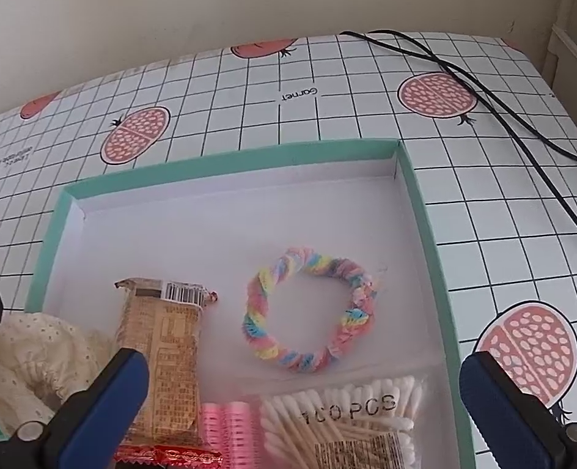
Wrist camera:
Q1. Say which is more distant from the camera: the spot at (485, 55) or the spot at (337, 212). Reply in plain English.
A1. In this photo, of the spot at (485, 55) and the spot at (337, 212), the more distant one is the spot at (485, 55).

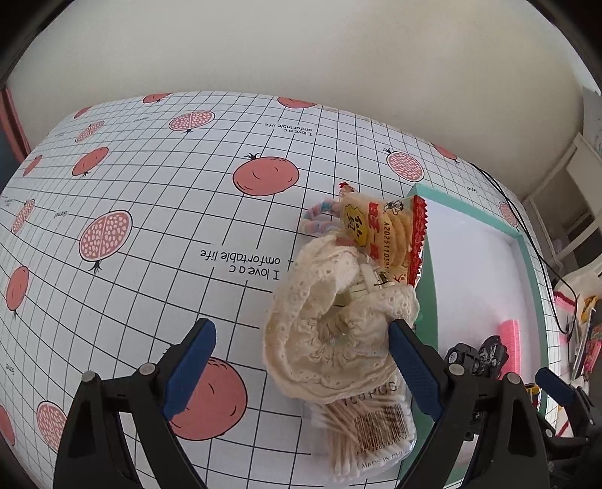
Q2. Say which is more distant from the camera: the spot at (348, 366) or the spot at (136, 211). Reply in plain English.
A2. In this photo, of the spot at (348, 366) and the spot at (136, 211), the more distant one is the spot at (136, 211).

